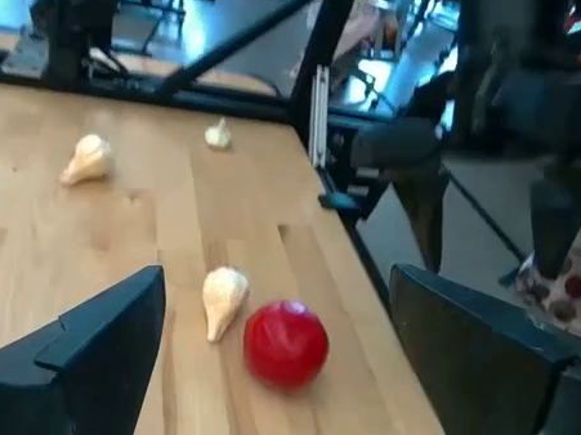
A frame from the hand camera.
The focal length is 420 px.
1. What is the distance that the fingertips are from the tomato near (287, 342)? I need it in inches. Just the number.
9
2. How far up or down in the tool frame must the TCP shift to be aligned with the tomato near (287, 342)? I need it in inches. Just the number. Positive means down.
5
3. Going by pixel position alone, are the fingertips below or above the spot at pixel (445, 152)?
below
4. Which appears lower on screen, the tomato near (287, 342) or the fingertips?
the tomato near (287, 342)
